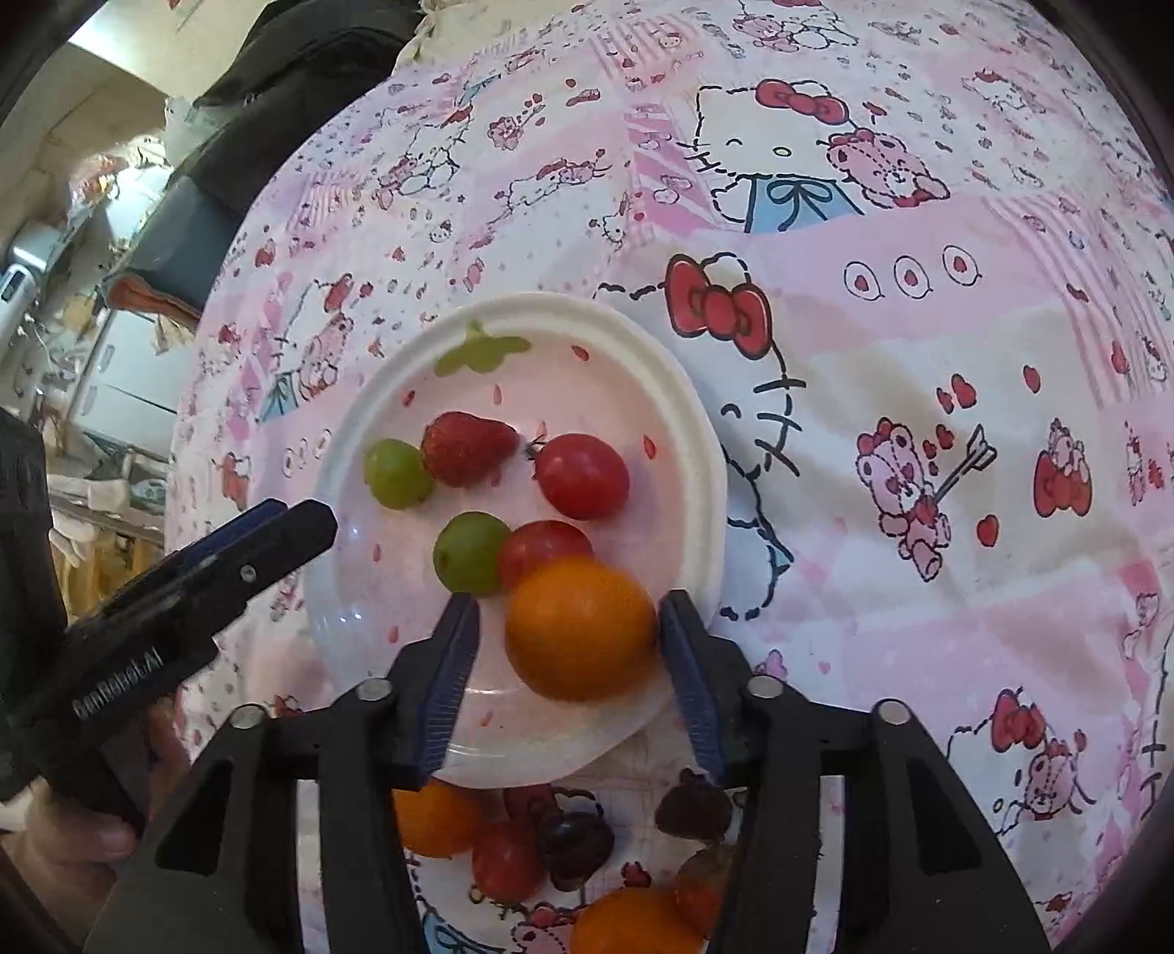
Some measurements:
Question: What's the minimum gripper opening that fits around the cherry tomato located at x=580, y=472?
[A] 3.2 centimeters
[B] 0.4 centimeters
[C] 1.6 centimeters
[D] 0.8 centimeters
Answer: [A] 3.2 centimeters

Question: Ignore everything else; how wide is the strawberry located at x=462, y=448?
[A] 6.0 centimeters
[B] 3.4 centimeters
Answer: [B] 3.4 centimeters

Question: Which is farther out, the cherry tomato located at x=580, y=472 or the small orange located at x=580, y=624?
[A] the cherry tomato
[B] the small orange
Answer: [A] the cherry tomato

Question: Work out how far the plate is from the camera's viewpoint.
[A] 18.3 centimeters
[B] 28.4 centimeters
Answer: [A] 18.3 centimeters

Question: In the actual world, the cherry tomato located at x=580, y=472 is how far from the strawberry located at x=462, y=448?
[A] 5.7 centimeters
[B] 2.7 centimeters
Answer: [A] 5.7 centimeters

